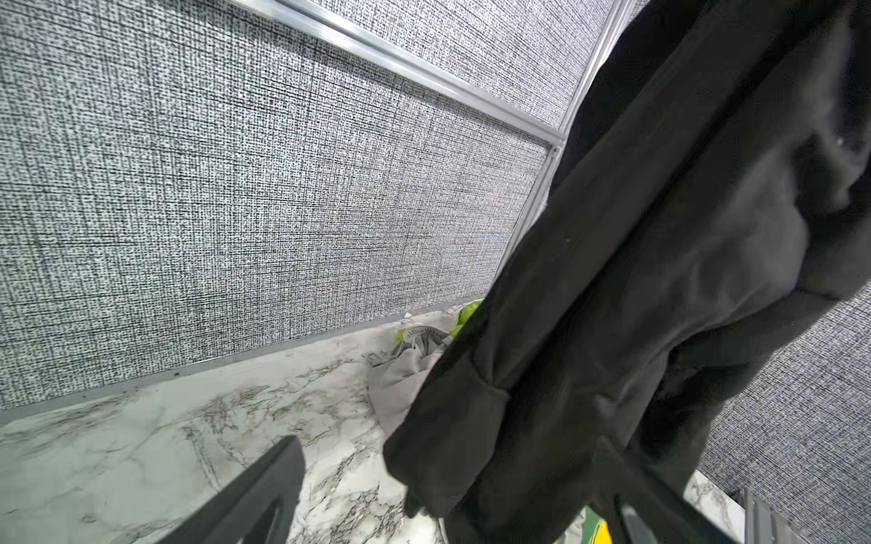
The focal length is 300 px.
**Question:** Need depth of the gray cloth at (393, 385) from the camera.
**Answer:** About 483 millimeters

